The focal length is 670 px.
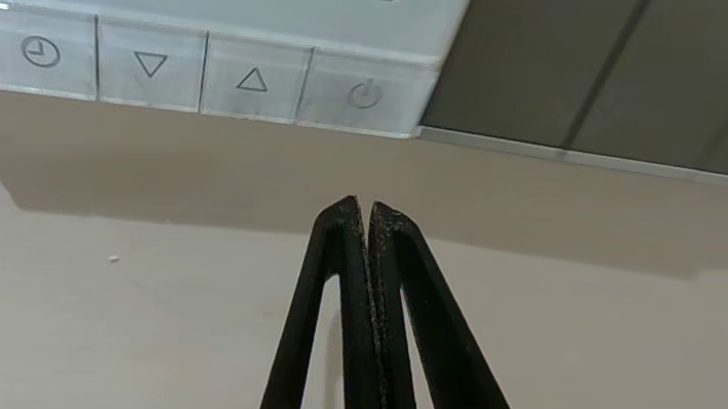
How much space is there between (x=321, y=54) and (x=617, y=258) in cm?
11.0

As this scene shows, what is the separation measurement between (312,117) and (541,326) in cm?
11.6

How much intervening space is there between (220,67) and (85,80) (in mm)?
21

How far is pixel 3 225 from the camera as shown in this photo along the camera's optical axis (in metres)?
0.143

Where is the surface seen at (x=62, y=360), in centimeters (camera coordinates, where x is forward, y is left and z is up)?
(18.0, 8.6, -4.4)

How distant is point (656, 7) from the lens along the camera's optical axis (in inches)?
4.36

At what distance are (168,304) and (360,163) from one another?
66 mm

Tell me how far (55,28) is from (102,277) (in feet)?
0.261

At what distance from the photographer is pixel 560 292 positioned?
0.610ft

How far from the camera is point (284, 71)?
0.106m

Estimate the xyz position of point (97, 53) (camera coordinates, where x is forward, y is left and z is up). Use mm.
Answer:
(99, 40, 23)

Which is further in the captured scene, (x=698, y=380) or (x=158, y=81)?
(x=698, y=380)

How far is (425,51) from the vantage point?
0.107 m

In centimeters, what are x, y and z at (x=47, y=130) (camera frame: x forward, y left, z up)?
(12.7, 6.3, 1.5)

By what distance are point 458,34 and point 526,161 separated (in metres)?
0.049

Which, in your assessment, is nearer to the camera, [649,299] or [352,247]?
[352,247]

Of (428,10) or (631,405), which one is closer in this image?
(428,10)

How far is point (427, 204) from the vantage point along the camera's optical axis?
0.155m

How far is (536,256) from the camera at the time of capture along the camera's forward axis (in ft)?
0.570

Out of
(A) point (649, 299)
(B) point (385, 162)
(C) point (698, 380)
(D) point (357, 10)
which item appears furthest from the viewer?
(C) point (698, 380)

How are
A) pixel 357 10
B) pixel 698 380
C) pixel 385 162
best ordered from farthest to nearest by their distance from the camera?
pixel 698 380 > pixel 385 162 > pixel 357 10

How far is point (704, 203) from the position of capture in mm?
167

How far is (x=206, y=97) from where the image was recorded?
0.351 feet
